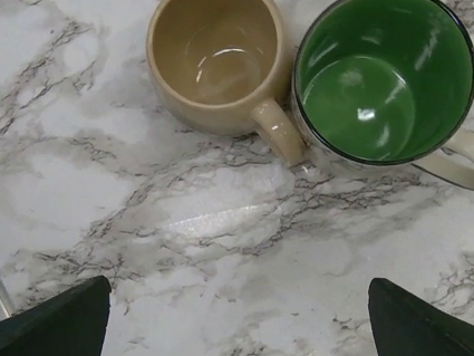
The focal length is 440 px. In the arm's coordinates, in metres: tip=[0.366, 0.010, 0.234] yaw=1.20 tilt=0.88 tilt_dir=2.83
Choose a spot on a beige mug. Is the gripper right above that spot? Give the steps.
Beige mug: pixel (218, 48)
Where the gripper would land: (270, 257)
Offset right in the picture ~ -0.040 m
Offset up in the picture ~ 0.167 m
Picture right, in the arm's axes = (cos(yaw), sin(yaw)) = (cos(1.20), sin(1.20)) = (0.362, 0.932)
Picture up, in the arm's axes = (-sin(yaw), cos(yaw)) = (-0.932, 0.362)
Move = offset right * picture right + offset up * picture up = -0.040 * (0.362, 0.932) + 0.167 * (-0.932, 0.362) = (-0.170, 0.023) m
New position = tip + move = (0.366, 0.010) + (-0.170, 0.023) = (0.196, 0.033) m
Length of the move = sqrt((-0.170)**2 + 0.023**2) = 0.172 m
Lined up (within 0.02 m)? 0.172 >= 0.02, so no
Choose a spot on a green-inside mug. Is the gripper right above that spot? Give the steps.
Green-inside mug: pixel (384, 82)
Where the gripper would land: (270, 257)
Offset right in the picture ~ 0.090 m
Offset up in the picture ~ 0.137 m
Picture right, in the arm's axes = (cos(yaw), sin(yaw)) = (cos(1.20), sin(1.20)) = (0.362, 0.932)
Picture up, in the arm's axes = (-sin(yaw), cos(yaw)) = (-0.932, 0.362)
Move = offset right * picture right + offset up * picture up = 0.090 * (0.362, 0.932) + 0.137 * (-0.932, 0.362) = (-0.095, 0.133) m
New position = tip + move = (0.366, 0.010) + (-0.095, 0.133) = (0.271, 0.143) m
Length of the move = sqrt((-0.095)**2 + 0.133**2) = 0.163 m
Lined up (within 0.02 m)? 0.163 >= 0.02, so no
